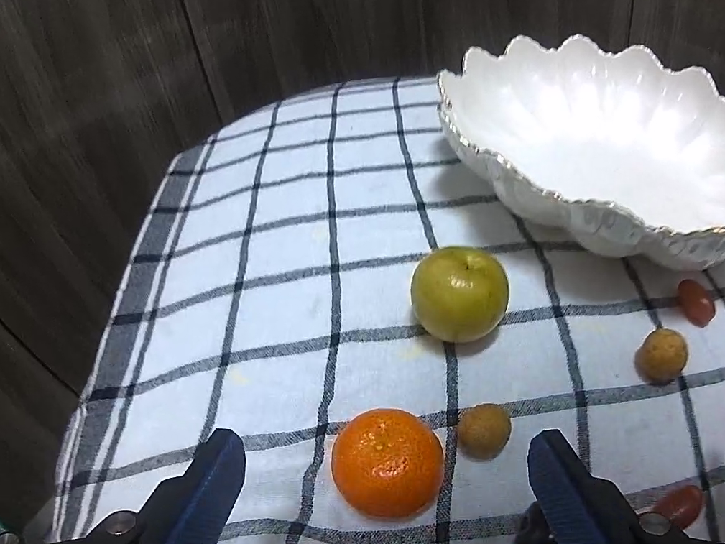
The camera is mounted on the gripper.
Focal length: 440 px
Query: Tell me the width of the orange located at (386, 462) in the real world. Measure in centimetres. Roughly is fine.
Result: 4 cm
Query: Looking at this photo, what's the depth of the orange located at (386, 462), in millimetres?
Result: 156 mm
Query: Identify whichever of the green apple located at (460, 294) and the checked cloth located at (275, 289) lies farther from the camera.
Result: The checked cloth
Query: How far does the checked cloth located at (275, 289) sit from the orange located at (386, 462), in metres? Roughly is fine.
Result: 0.14 m
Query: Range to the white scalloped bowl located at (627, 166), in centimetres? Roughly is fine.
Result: 30 cm
